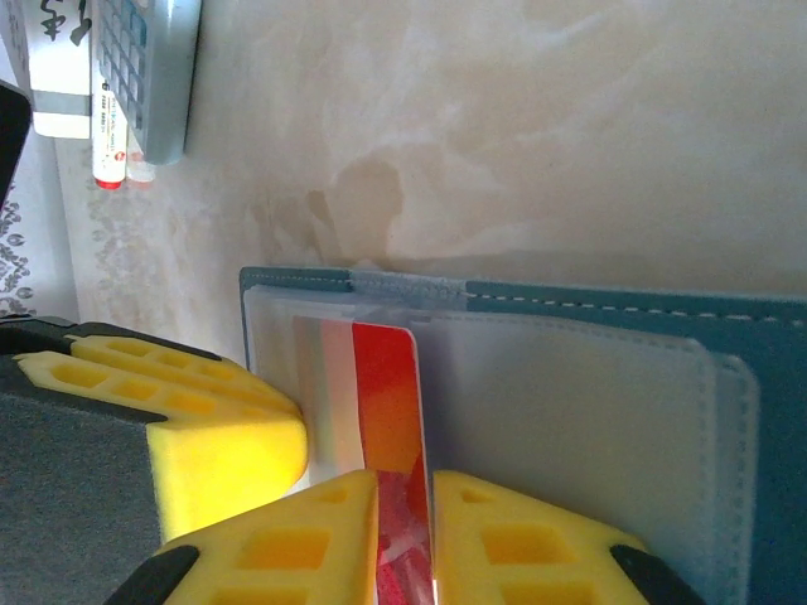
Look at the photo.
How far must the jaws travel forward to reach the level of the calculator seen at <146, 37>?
0.125 meters
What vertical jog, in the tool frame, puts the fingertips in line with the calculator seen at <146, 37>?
Up by 0.083 meters
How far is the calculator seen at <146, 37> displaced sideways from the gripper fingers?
Left by 0.089 meters
